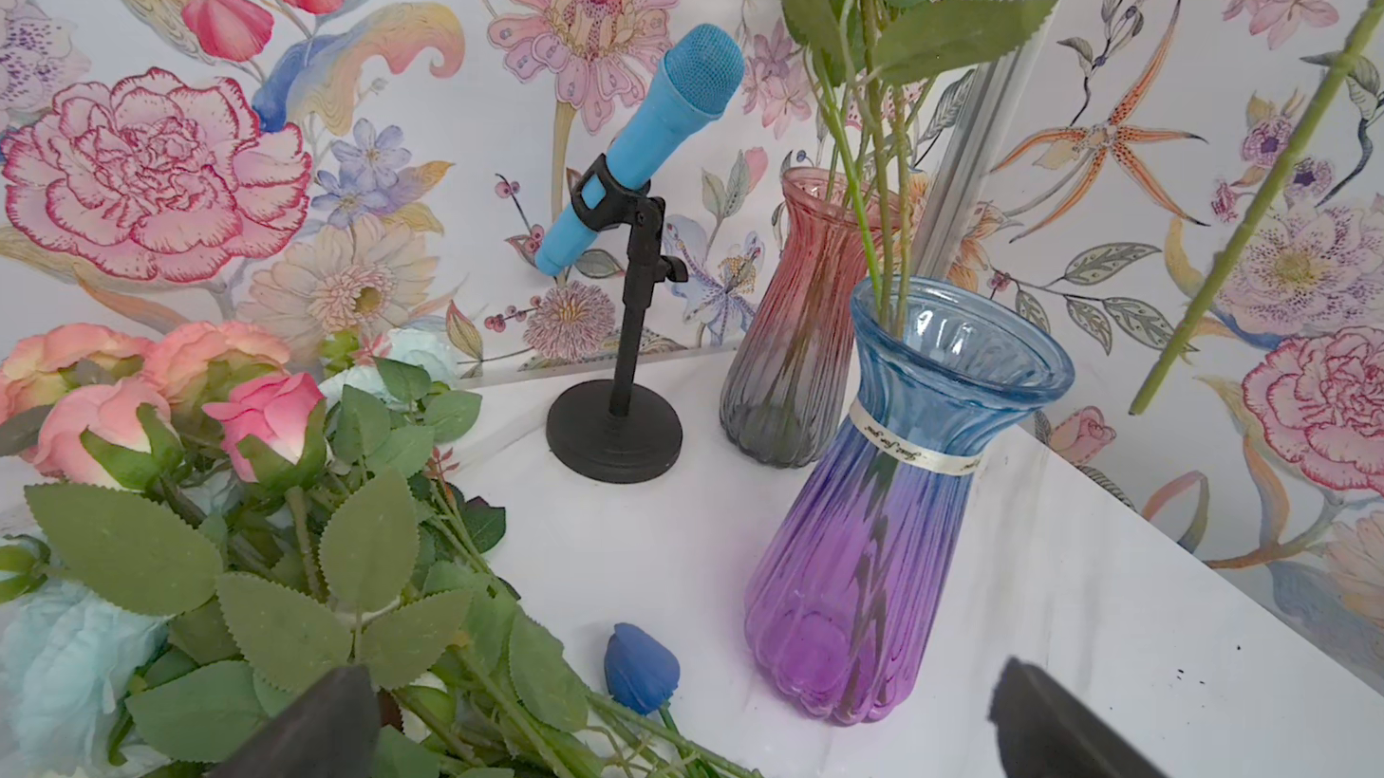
**Question:** Work out how far the blue bud at <642, 668> is from the camera's viewpoint. [millimeters] No need to be exact.
**Answer:** 328

**Question:** Could you tell me whether the blue bud at <642, 668> would fit into a gap 80 mm wide?
**Answer:** Yes.

